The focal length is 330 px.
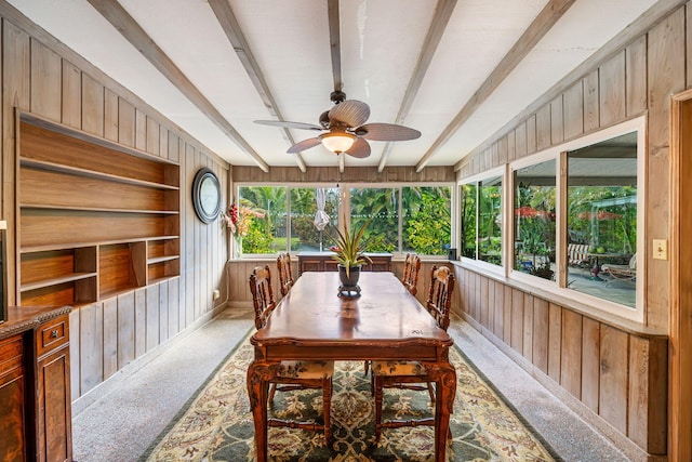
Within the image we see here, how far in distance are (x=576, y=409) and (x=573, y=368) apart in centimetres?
28

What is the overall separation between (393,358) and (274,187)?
14.7ft

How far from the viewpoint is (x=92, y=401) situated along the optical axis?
2498 mm

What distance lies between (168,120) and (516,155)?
365 cm

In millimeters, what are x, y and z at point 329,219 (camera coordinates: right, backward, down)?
(-288, -5668, -205)

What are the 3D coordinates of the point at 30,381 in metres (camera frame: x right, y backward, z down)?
(-1.47, -1.54, 0.70)

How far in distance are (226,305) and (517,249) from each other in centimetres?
433

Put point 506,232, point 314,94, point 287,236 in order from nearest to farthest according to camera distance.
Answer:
1. point 314,94
2. point 506,232
3. point 287,236

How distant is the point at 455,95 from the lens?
2.80 metres

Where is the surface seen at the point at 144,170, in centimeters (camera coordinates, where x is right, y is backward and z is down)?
(-209, -341, -63)

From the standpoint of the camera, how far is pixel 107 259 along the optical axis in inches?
117

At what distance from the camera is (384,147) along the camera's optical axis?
4512 millimetres

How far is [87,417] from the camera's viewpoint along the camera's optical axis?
92.0 inches

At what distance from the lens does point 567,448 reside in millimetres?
2008

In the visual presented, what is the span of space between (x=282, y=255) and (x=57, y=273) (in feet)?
5.87

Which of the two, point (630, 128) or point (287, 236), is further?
point (287, 236)

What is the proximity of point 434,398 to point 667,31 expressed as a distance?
264 centimetres

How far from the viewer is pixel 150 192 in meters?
3.57

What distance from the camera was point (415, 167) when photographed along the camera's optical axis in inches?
219

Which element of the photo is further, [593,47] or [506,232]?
[506,232]

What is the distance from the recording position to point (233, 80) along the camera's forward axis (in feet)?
8.28

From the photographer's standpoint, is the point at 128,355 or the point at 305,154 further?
the point at 305,154

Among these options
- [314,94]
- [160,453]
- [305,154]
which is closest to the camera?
[160,453]
